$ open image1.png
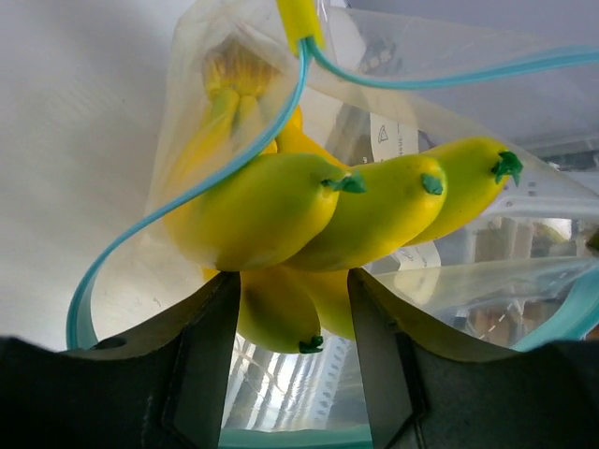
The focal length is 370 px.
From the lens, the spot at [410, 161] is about 12.0 cm away.
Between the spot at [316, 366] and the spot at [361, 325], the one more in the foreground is the spot at [361, 325].
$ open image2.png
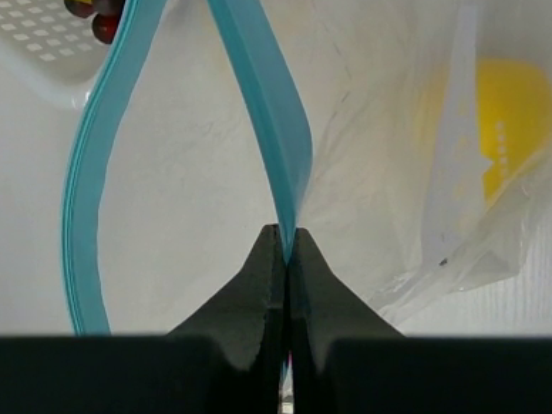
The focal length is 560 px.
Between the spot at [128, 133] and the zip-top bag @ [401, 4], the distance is 21.5 cm.
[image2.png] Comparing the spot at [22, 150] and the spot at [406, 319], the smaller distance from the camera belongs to the spot at [406, 319].
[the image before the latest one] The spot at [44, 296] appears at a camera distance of 22.3 cm.
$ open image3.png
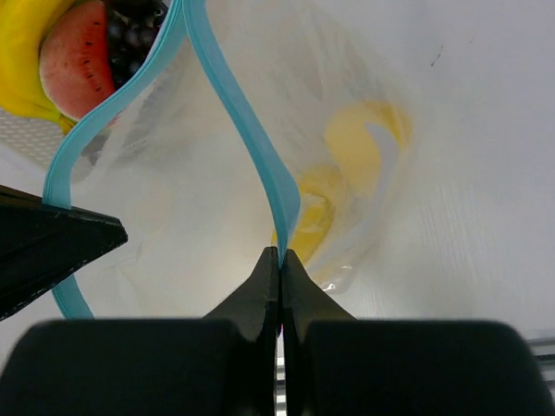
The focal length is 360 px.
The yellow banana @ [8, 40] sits 33.9 cm from the camera.
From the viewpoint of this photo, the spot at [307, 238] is 41.0 cm away.
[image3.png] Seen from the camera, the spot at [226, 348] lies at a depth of 3.6 cm.
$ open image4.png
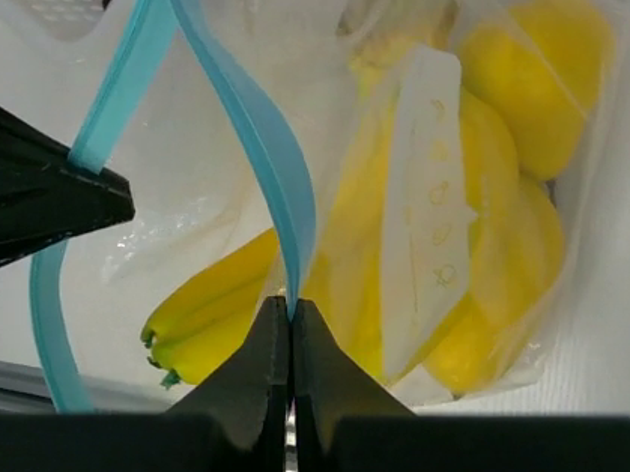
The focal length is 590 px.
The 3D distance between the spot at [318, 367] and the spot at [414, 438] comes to 6.5 cm.
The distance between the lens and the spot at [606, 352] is 33.2 cm.
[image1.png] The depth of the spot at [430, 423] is 6.4 cm.
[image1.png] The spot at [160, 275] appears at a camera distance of 28.2 cm.
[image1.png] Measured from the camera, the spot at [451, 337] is 7.8 cm away.
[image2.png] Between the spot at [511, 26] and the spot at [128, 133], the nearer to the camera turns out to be the spot at [511, 26].
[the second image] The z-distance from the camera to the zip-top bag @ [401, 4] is 31.8 cm.
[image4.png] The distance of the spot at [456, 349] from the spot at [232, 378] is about 19.3 cm.
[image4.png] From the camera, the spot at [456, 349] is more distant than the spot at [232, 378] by 17.5 cm.
